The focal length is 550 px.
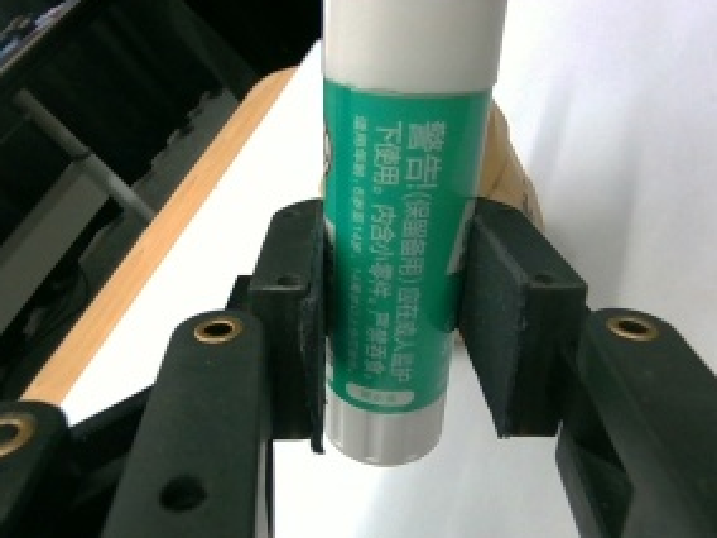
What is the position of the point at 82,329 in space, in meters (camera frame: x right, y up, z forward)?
(-0.223, -0.049, 0.437)

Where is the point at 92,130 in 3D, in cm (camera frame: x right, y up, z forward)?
(-106.6, 55.6, 216.3)

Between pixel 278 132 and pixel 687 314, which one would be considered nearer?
pixel 687 314

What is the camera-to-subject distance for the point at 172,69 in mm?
2471

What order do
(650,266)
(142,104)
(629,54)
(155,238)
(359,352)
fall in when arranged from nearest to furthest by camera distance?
(359,352) < (650,266) < (629,54) < (155,238) < (142,104)

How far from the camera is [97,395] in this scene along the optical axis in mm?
337

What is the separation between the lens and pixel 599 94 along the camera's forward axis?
0.293 m

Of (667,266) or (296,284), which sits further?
(667,266)

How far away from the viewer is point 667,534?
0.052 metres

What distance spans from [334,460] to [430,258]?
0.515ft

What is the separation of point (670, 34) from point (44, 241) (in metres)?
1.735

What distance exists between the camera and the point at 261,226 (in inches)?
14.63

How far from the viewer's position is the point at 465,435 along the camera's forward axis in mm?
206

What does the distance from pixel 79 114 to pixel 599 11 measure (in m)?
2.214

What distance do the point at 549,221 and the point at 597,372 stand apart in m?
0.196

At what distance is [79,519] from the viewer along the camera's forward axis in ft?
0.206

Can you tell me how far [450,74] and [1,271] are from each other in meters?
1.777

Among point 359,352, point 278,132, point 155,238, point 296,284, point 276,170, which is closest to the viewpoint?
point 296,284

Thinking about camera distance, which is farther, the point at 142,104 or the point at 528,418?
the point at 142,104

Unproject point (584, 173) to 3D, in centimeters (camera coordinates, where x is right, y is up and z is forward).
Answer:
(10.8, 4.6, 26.2)

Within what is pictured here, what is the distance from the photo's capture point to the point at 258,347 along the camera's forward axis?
0.071 meters

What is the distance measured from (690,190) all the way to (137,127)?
243.6cm

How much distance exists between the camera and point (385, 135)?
0.083 m
